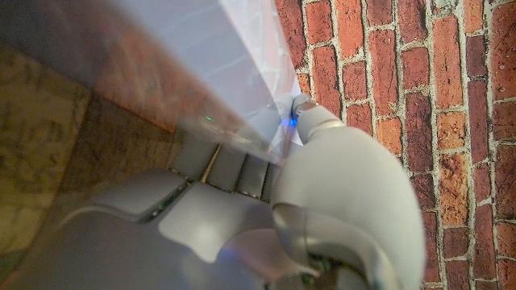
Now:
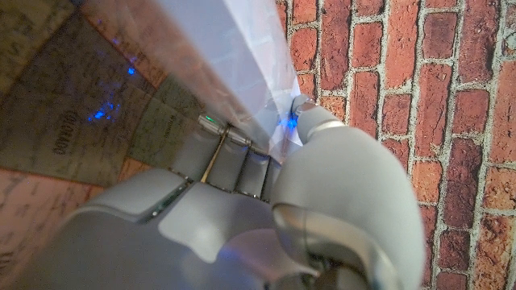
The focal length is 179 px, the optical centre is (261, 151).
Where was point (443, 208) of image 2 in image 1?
[406, 157]
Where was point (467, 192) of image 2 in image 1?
[424, 139]
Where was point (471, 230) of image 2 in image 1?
[432, 172]
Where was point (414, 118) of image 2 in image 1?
[370, 82]
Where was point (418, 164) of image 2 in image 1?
[381, 123]
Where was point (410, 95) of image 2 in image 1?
[364, 62]
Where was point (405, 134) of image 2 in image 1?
[365, 97]
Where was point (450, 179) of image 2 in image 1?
[408, 130]
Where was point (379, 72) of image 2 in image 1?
[334, 45]
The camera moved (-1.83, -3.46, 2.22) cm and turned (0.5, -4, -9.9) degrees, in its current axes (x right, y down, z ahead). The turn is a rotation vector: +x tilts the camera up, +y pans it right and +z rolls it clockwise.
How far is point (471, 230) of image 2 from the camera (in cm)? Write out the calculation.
In image 1: (432, 172)
Lens distortion: small, but non-square pixels can throw off triangulation
Depth by eye ≈ 39.6 cm
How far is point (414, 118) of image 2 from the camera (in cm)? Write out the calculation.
In image 1: (370, 82)
Lens distortion: small, but non-square pixels can throw off triangulation
Depth by eye ≈ 39.3 cm
